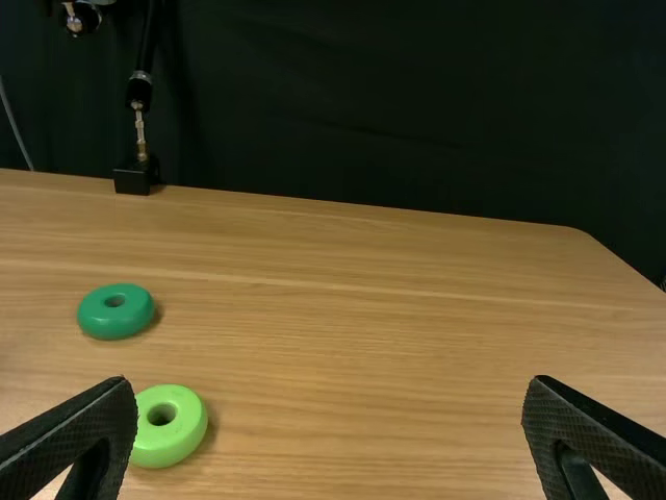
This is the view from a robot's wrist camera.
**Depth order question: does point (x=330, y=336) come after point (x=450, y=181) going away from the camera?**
no

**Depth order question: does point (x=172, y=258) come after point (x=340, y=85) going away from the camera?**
no

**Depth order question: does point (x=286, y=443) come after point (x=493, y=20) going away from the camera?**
no

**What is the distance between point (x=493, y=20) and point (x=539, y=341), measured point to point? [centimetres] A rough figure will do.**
47

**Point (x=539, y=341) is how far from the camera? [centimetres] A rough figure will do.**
39

